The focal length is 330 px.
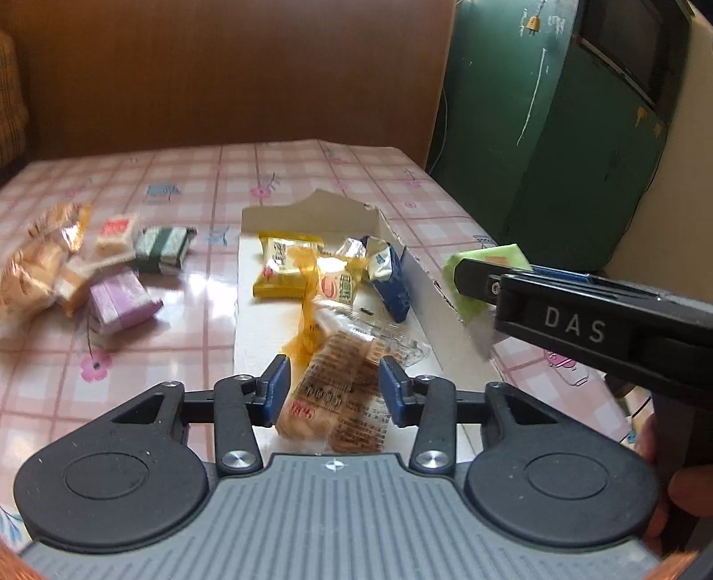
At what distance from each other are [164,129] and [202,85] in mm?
191

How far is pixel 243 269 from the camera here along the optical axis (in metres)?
0.333

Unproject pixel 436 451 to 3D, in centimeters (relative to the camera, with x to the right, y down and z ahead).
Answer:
(1.9, 3.6, 6.5)

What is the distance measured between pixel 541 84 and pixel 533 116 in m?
0.114

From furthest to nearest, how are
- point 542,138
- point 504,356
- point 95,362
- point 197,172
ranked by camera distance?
1. point 542,138
2. point 197,172
3. point 504,356
4. point 95,362

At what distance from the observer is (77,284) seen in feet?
0.744

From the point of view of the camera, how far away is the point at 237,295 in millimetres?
306

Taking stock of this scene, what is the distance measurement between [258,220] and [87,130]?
3.211 ft

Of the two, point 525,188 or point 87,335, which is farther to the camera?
point 525,188

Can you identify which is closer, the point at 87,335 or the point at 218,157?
the point at 87,335

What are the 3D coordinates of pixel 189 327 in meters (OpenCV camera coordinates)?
(-0.139, 0.035, 0.266)

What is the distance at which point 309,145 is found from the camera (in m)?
0.668

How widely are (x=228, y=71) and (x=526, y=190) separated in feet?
3.326

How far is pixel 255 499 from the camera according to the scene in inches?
1.96

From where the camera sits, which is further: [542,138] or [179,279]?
[542,138]

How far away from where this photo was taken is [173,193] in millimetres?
435

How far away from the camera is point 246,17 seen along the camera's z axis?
74.3 cm

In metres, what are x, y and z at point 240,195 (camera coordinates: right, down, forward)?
(-0.157, -0.134, 0.456)

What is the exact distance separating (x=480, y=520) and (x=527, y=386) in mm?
282

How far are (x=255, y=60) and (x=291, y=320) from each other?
95.9 cm

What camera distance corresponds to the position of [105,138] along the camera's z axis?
2.661 ft

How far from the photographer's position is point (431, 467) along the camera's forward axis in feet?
0.197

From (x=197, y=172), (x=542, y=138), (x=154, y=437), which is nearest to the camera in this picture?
(x=154, y=437)
